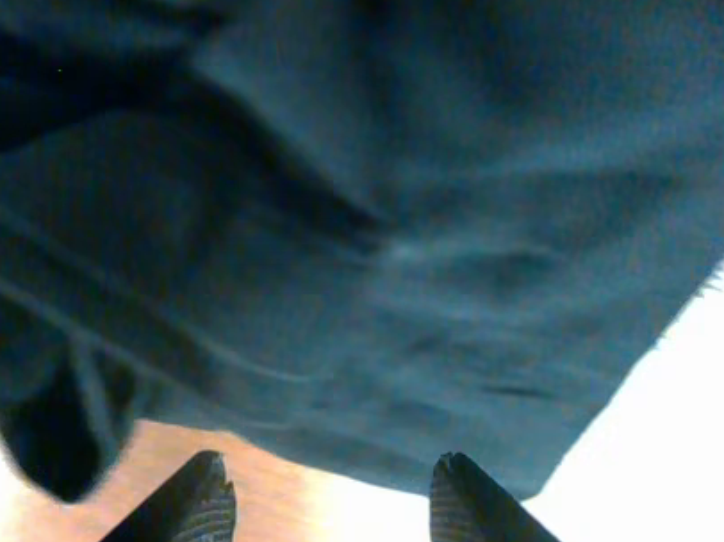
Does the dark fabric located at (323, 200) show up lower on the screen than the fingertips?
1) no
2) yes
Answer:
1
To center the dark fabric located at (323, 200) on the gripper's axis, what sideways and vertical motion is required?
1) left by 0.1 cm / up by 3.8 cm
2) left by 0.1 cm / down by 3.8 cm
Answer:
1
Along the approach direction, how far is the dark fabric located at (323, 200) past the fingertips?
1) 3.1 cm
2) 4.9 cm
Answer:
1
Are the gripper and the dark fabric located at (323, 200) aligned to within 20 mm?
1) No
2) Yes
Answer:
1
